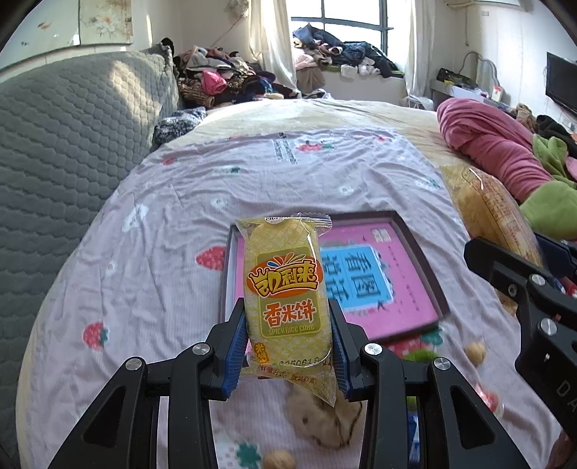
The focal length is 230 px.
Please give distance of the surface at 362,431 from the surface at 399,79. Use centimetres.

I get 316.6 centimetres.

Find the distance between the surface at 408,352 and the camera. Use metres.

Approximately 0.245 metres.

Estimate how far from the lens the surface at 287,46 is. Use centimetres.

179.9 centimetres or so.

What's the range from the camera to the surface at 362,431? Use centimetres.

About 15.4 centimetres from the camera.

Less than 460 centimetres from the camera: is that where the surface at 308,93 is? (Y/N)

Y

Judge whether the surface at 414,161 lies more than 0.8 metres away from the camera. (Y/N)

N

